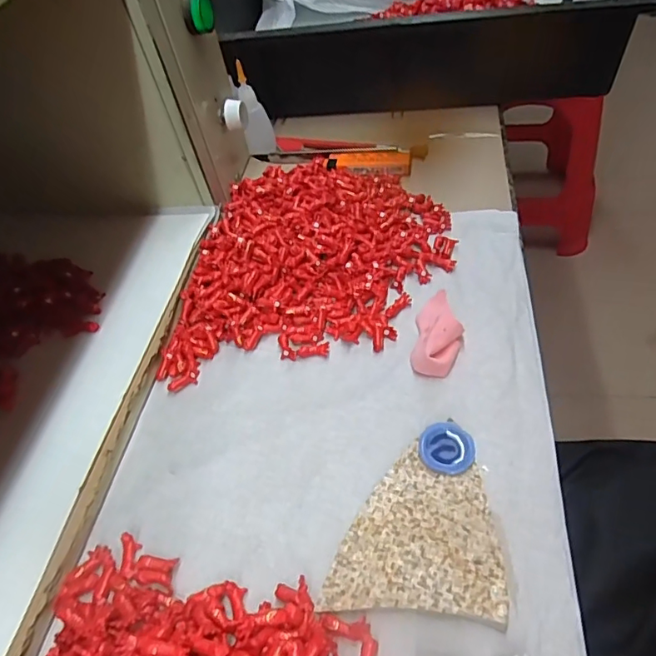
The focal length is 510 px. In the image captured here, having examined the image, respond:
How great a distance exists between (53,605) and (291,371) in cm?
17.9

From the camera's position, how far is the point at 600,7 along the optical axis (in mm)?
425

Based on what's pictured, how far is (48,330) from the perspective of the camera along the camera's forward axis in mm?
358

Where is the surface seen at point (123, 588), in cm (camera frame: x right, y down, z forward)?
(-10.4, 13.2, 26.0)

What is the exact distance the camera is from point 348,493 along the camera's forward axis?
0.923 ft

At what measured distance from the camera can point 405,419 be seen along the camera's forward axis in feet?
1.00

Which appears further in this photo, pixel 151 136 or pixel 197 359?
pixel 151 136

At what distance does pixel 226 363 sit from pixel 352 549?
0.15 m

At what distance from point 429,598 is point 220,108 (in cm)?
40.0

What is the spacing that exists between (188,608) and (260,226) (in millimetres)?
266

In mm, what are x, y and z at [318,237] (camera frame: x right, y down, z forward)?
(-7, -70, 397)

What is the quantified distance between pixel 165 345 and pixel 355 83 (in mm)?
334

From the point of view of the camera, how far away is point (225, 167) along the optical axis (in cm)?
46.6

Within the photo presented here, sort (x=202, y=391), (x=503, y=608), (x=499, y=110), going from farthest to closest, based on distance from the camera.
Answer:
(x=499, y=110) > (x=202, y=391) > (x=503, y=608)

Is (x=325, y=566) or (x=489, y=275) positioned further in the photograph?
(x=489, y=275)

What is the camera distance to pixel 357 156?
0.47 metres

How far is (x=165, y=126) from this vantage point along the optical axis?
0.39m

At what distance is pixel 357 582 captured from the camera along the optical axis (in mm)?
247

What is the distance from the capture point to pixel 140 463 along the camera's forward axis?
12.13 inches

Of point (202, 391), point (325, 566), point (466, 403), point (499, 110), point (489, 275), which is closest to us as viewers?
point (325, 566)

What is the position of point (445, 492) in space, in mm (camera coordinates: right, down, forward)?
(62, 87, 269)

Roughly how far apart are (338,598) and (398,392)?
0.12 metres
